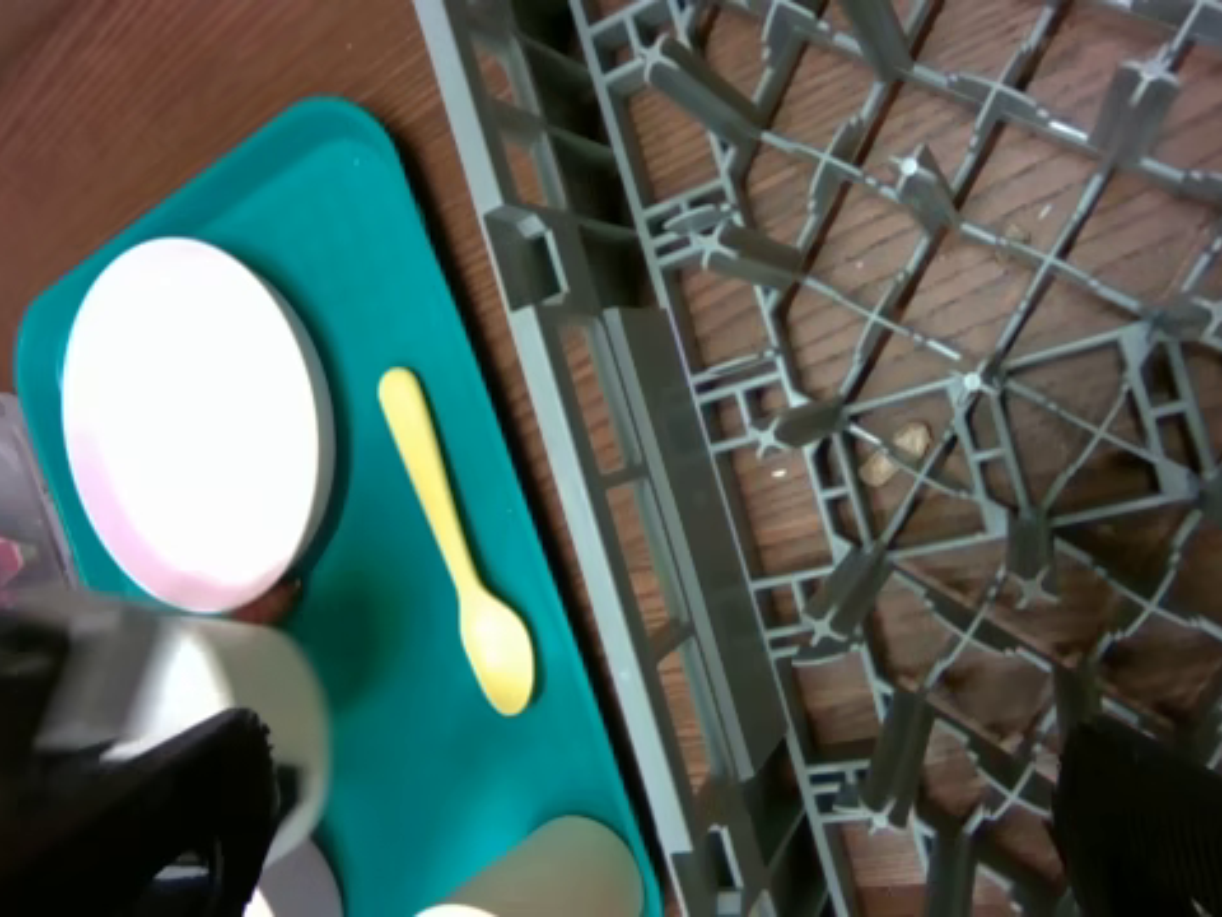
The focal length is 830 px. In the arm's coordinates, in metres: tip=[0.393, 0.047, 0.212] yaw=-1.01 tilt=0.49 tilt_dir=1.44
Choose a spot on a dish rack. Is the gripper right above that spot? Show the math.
Dish rack: pixel (724, 625)
Going straight down, the gripper lands at: (893, 486)
Gap right in the picture ≈ -0.048 m
Gap up in the picture ≈ -0.044 m
Picture right, in the arm's axes = (cos(yaw), sin(yaw)) = (cos(-1.01), sin(-1.01)) = (0.532, -0.847)
Picture up, in the arm's axes = (-sin(yaw), cos(yaw)) = (0.847, 0.532)
Move = gap right × picture right + gap up × picture up = -0.048 × (0.532, -0.847) + (-0.044) × (0.847, 0.532) = (-0.063, 0.017) m
Target = tip + move = (0.393, 0.047) + (-0.063, 0.017) = (0.330, 0.064) m
Length of the move = √((-0.063)² + 0.017²) = 0.065 m
Lined up (within 0.02 m)? 0.065 ≥ 0.02, so no
